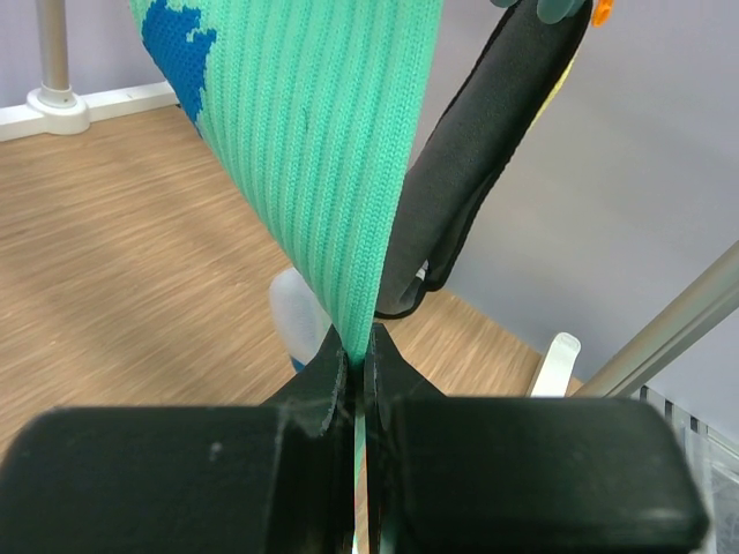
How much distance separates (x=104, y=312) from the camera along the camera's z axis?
14.14 inches

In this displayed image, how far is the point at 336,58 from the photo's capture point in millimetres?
92

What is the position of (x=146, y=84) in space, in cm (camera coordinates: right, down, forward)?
(-31.0, -26.9, 62.1)

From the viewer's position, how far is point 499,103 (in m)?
0.32

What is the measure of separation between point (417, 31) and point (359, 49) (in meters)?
0.01

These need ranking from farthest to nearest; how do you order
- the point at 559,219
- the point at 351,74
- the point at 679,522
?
the point at 559,219
the point at 351,74
the point at 679,522

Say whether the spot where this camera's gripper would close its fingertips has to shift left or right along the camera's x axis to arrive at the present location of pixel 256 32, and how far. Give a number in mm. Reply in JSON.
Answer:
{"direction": "left", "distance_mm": 22}

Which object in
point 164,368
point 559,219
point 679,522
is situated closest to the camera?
point 679,522

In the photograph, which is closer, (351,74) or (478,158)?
(351,74)

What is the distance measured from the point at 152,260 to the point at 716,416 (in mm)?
605

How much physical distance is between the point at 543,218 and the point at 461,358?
0.18 m

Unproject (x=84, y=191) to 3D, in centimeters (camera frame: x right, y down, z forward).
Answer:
(-28.6, -8.9, 45.0)

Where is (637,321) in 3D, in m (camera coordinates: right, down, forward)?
(0.288, 0.045, 0.485)

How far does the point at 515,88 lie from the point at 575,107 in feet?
0.50

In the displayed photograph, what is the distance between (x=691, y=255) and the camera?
432mm

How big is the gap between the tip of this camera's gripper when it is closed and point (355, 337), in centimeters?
4.2

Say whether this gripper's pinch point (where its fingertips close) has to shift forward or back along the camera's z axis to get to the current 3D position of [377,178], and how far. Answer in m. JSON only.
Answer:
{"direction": "back", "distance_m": 0.058}

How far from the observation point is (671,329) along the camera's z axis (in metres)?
0.25

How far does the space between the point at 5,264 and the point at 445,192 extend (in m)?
0.36

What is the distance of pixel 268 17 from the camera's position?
0.330 feet

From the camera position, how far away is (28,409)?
289mm

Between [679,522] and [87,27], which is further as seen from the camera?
[87,27]

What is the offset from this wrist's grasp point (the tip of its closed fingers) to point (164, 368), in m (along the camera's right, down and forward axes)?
(-0.152, 0.049, 0.192)

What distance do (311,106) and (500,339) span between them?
44.1cm

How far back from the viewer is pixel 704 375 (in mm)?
478

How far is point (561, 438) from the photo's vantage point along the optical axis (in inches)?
1.29

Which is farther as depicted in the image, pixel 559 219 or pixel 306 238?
pixel 559 219
